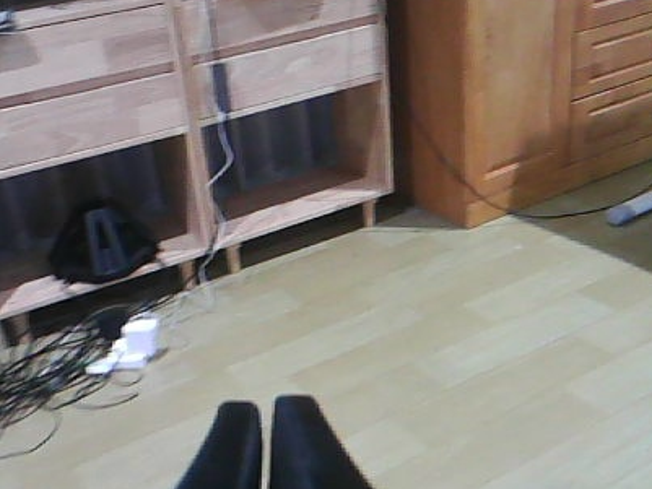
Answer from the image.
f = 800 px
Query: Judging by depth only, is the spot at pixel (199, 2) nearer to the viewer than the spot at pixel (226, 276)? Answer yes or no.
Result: yes
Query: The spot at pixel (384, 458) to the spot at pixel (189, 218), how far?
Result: 0.97 metres
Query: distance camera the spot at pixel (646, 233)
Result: 2.24 metres
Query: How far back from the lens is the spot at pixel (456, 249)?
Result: 2.24 metres
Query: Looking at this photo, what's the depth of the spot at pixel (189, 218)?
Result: 2.19 metres
